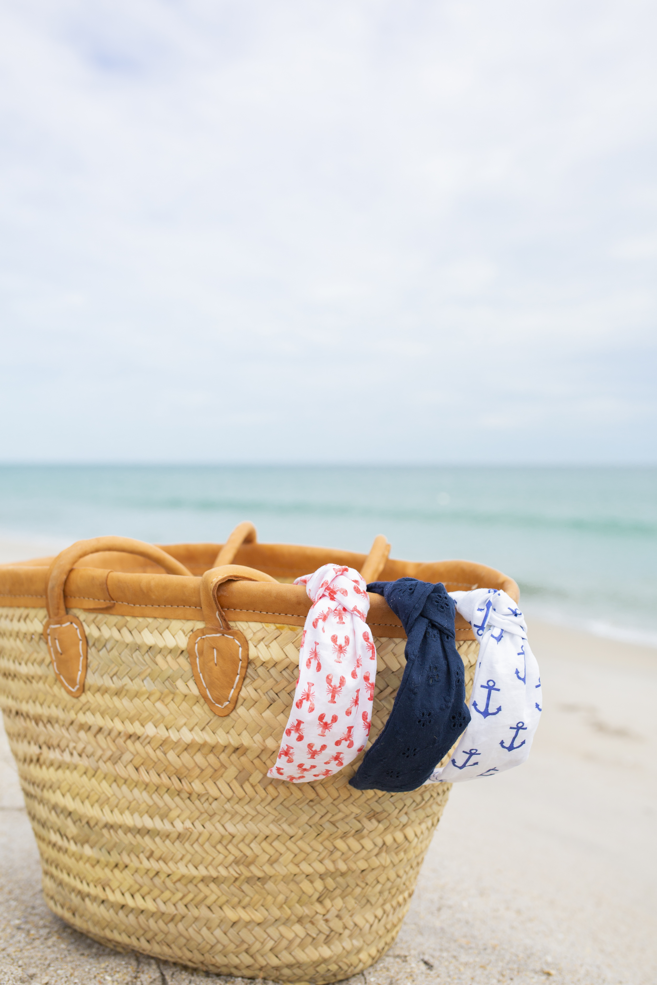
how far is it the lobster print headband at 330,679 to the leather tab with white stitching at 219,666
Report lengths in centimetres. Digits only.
10.3
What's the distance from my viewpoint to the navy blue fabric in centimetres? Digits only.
51.2
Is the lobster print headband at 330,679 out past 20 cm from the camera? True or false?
True.
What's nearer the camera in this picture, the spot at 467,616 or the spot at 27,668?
spot at 467,616
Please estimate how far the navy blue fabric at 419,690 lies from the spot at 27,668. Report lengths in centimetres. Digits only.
35.8
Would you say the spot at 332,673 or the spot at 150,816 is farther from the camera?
spot at 150,816
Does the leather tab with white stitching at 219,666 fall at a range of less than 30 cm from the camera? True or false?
False.
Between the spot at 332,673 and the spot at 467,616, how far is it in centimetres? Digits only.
11.1
